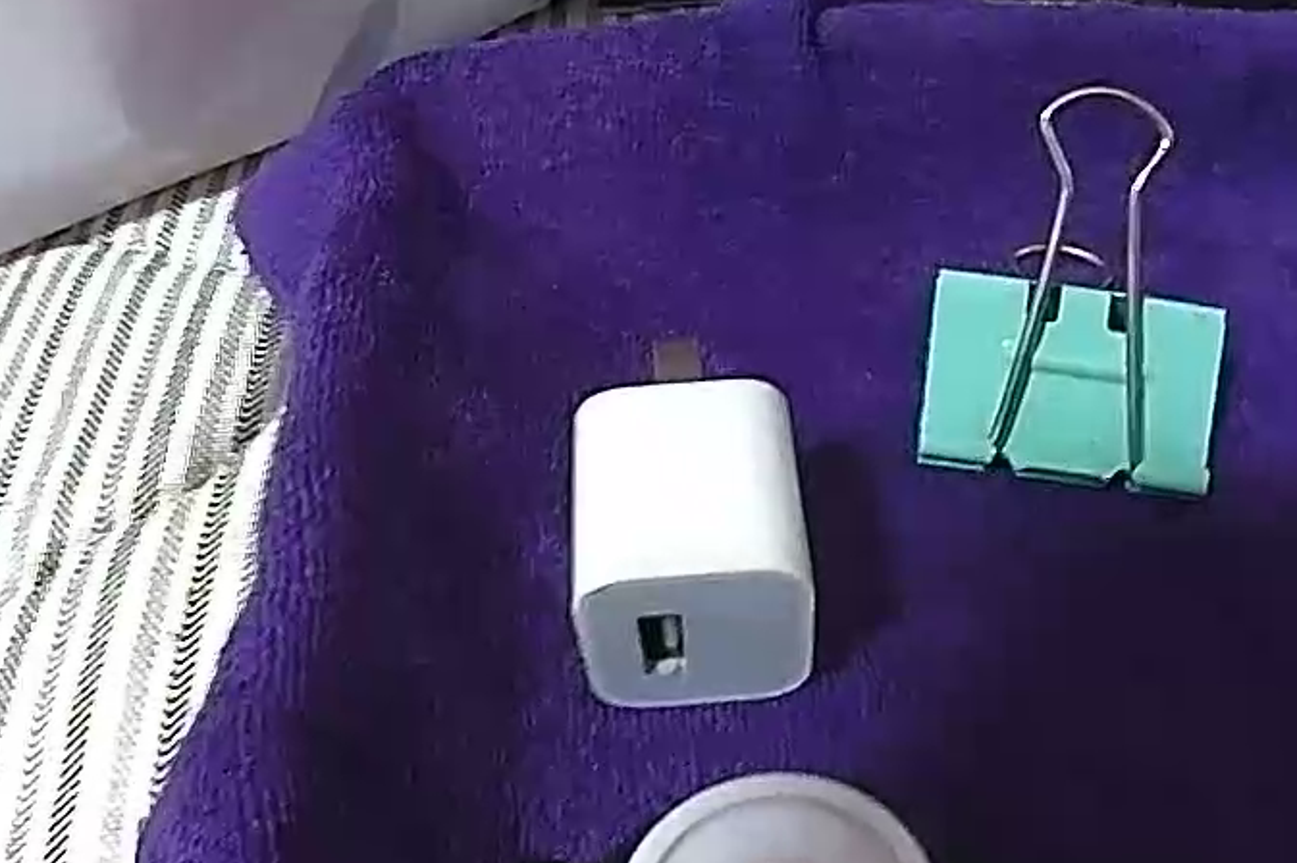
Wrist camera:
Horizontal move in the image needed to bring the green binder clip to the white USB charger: left.
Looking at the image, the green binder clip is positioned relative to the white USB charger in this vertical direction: up.
